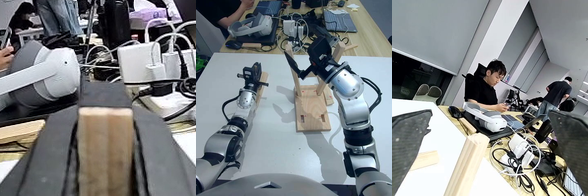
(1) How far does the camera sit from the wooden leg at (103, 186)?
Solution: The camera is 0.073 m from the wooden leg at (103, 186).
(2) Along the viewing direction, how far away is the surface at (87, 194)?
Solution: Somewhere near 0.073 m.
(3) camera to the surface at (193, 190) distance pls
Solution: It's 0.060 m away.
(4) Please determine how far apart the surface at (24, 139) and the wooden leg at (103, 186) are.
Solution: I'd say 0.372 m.
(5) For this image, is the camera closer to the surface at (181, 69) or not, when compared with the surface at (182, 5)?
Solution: yep
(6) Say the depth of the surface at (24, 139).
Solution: The depth is 0.427 m.
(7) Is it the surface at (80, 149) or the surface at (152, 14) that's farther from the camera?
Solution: It's the surface at (152, 14).
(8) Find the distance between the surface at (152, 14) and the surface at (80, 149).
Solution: About 1.099 m.
